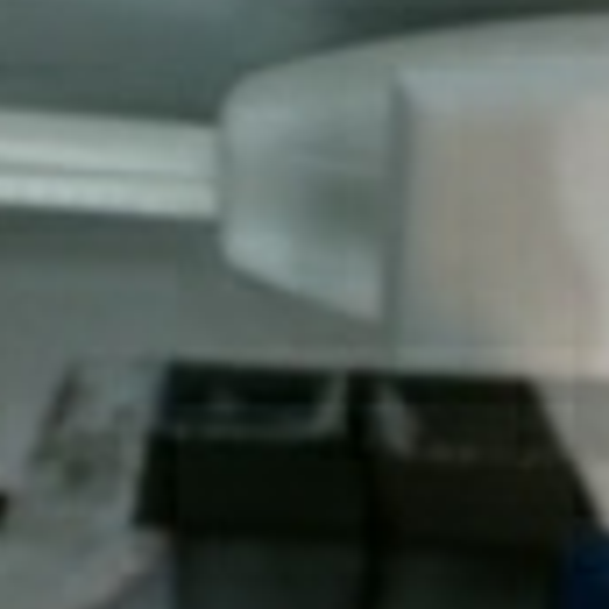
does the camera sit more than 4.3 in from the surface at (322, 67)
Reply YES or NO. NO
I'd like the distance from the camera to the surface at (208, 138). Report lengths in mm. about 76 mm
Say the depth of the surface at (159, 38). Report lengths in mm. about 81 mm
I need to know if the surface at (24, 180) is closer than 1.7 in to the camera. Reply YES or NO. NO
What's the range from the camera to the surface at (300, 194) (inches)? about 2.7 in
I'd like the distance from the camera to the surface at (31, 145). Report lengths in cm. about 7.4 cm
